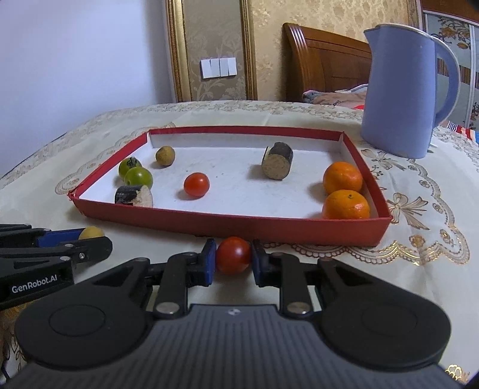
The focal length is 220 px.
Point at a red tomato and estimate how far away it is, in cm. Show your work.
Location: (233, 251)
Edges: (233, 236), (233, 274)
Size in the image = 274 - 236 = 38 px
True size: about 2.4 cm
Distance = focal length * true size / size in the image = 220 * 2.4 / 38 = 13.9 cm
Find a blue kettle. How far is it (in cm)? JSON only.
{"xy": [401, 115], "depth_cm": 27.9}
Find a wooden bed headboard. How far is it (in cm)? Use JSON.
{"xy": [326, 61], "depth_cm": 109.8}
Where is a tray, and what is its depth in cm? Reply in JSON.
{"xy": [245, 204], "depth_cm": 22.7}
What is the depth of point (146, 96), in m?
0.930
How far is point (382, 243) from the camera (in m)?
0.166
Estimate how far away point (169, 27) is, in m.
0.738
